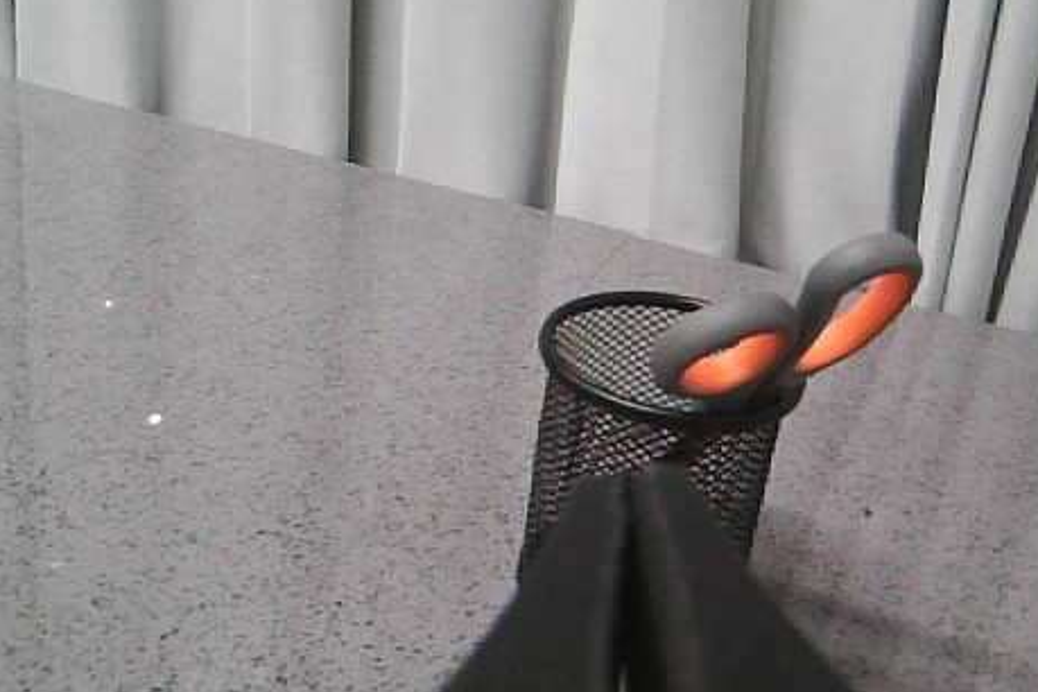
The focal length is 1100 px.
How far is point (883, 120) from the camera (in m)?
0.71
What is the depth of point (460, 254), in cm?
66.4
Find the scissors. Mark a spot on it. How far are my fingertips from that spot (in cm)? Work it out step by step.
Where the fingertips would meet: pixel (646, 552), depth ~ 11.7 cm
Scissors: pixel (745, 349), depth ~ 29.7 cm
Forward = object depth - fingertip depth = 29.7 - 11.7 = 18.0 cm
Right of the fingertips ~ 2.8 cm
Down from the fingertips ~ -0.6 cm
Total distance = sqrt(forward**2 + right**2 + down**2) = sqrt(18.0**2 + 2.8**2 + (-0.6)**2) = 18.2 cm
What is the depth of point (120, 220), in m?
0.64
